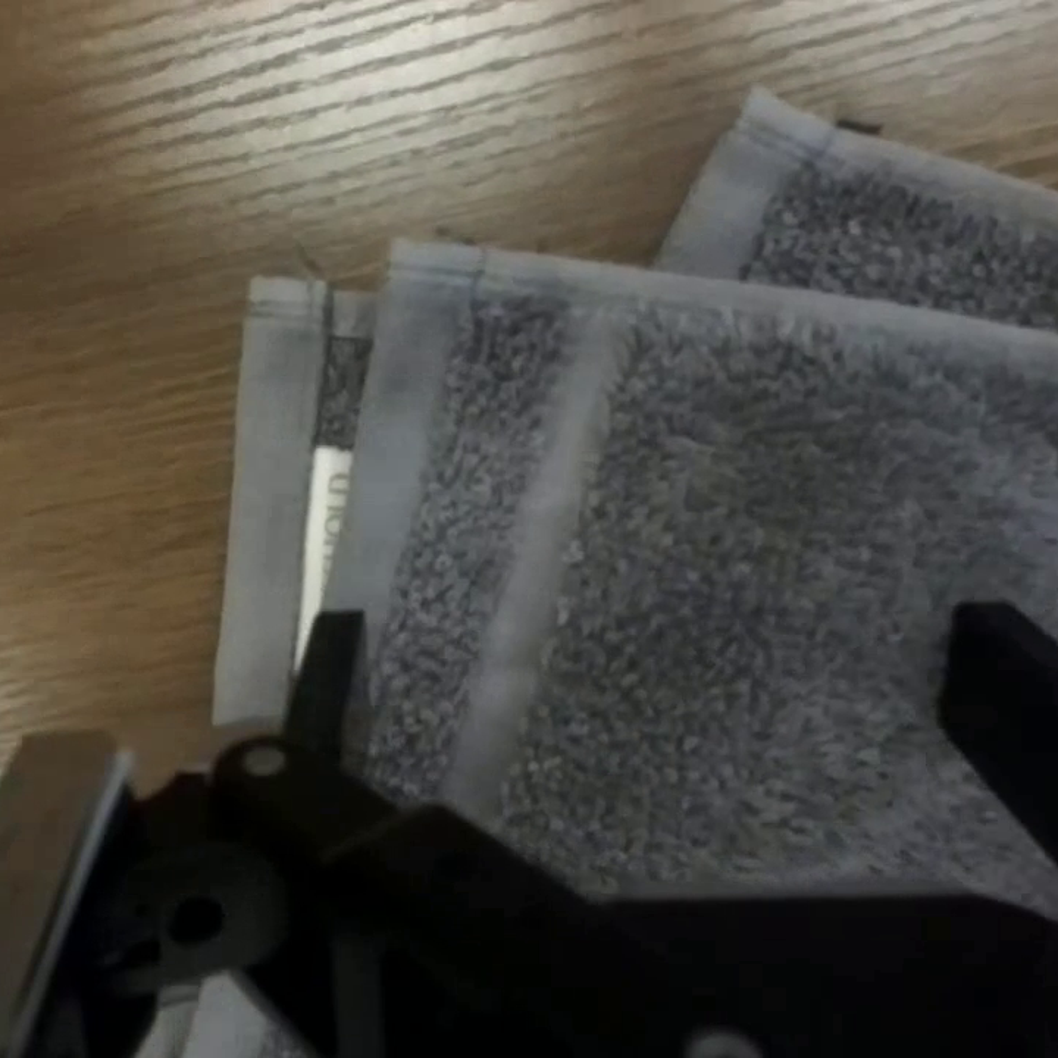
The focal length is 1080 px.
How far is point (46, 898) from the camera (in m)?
0.091
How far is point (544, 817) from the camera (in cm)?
19.1
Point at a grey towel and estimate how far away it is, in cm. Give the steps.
Position in the image: (307, 321)
Edge pixels: (262, 718), (313, 283)
Apparent size = sqrt((313 - 262)^2 + (718 - 283)^2) = 438 px
True size: about 8.2 cm
Distance from the camera = focal length * true size / apparent size = 1080 * 8.2 / 438 = 20.2 cm
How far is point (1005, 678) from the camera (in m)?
0.145
